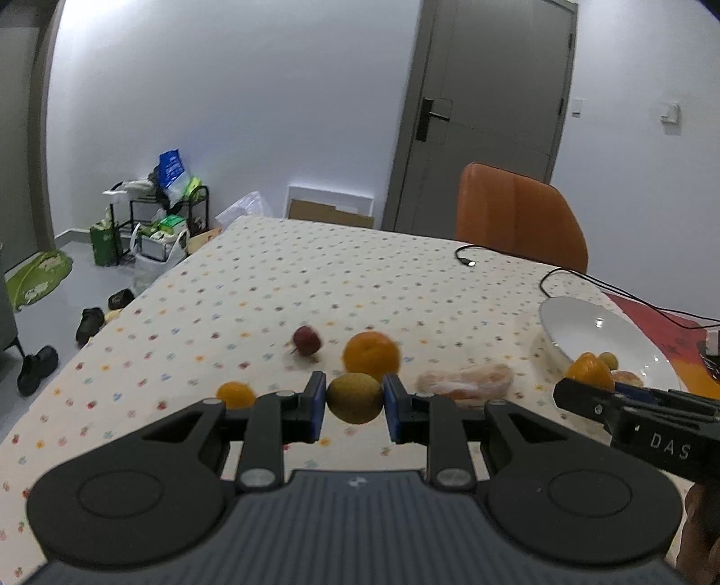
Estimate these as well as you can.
est. distance the point at (101, 201) to the small tangerine at (235, 394): 238.7 centimeters
camera depth of the red fruit at (307, 339): 26.0 centimeters
the small yellow-green fruit at (355, 398) vs the small tangerine at (235, 394) closest: the small yellow-green fruit
distance from camera to the point at (226, 75): 139.1 centimeters
farther one between the point at (548, 204) and the point at (568, 97): the point at (568, 97)
camera depth of the point at (101, 201): 172.8 centimeters
